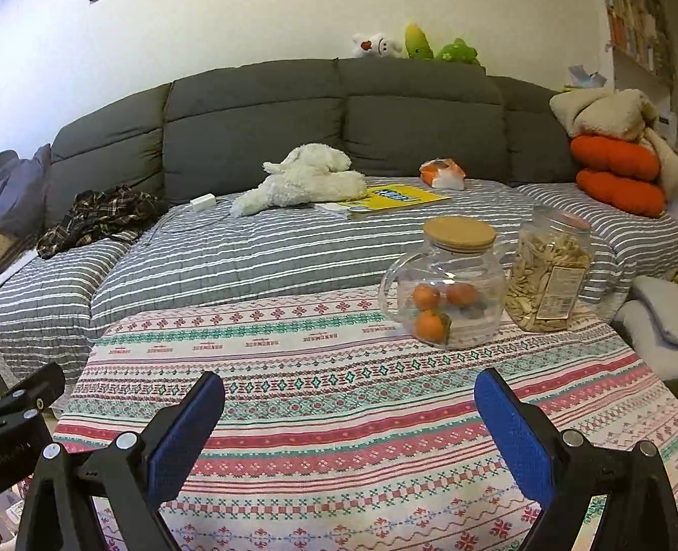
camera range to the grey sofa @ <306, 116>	85.5 cm.
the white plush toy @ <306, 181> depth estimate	61.4 cm.
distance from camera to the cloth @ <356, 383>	30.3 cm.
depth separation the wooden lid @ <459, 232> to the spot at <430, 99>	57.1 cm.
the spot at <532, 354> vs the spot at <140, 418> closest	The spot at <140, 418>.
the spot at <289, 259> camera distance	46.1 cm.
